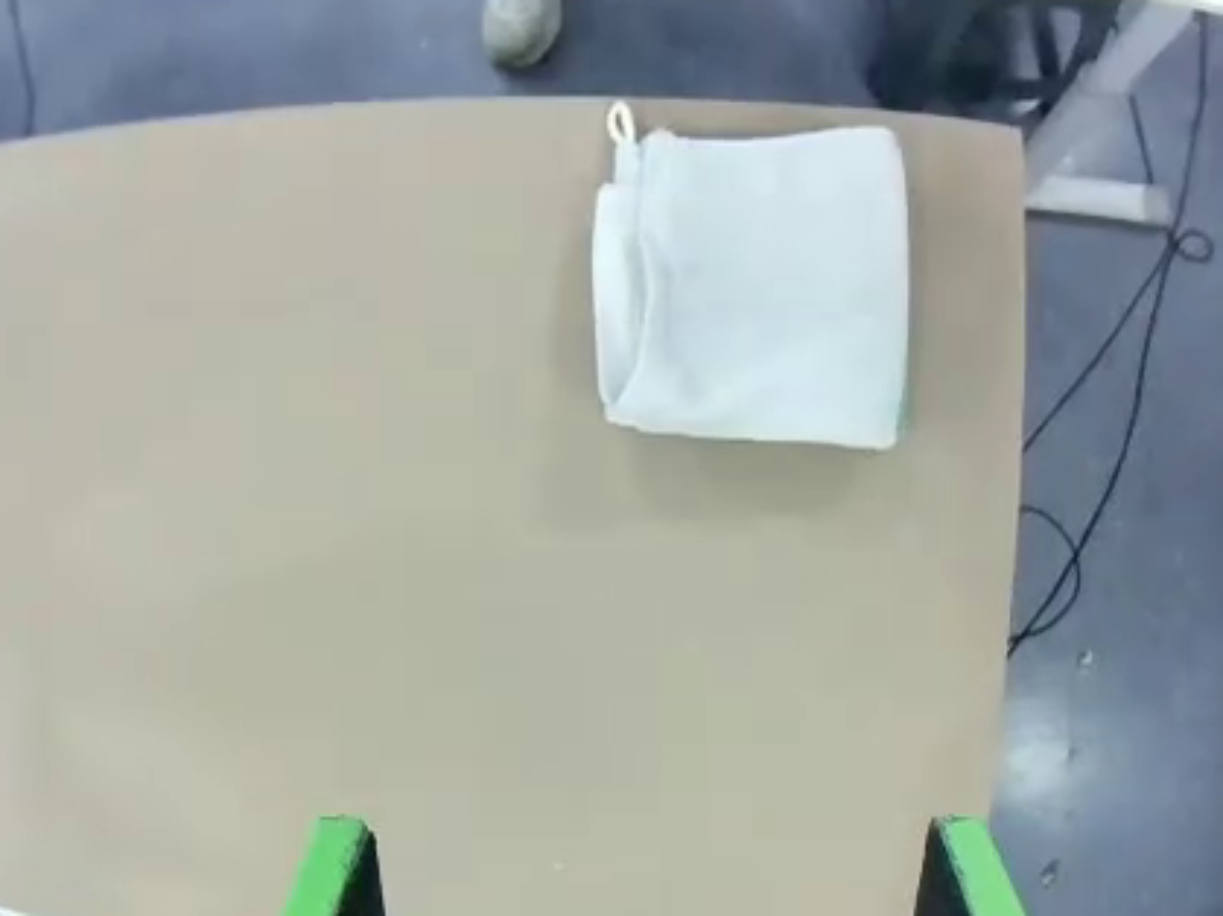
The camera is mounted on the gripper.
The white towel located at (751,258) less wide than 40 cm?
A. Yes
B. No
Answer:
A
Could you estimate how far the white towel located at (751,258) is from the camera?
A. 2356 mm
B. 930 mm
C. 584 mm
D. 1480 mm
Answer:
C
